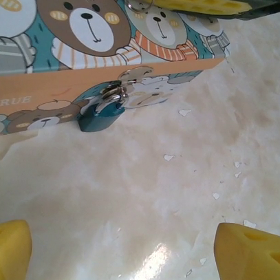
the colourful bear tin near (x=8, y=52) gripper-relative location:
Left 0.045 m / up 0.056 m / forward 0.039 m.
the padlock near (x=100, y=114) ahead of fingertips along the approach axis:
0.093 m.
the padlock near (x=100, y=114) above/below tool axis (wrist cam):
Up 0.008 m.
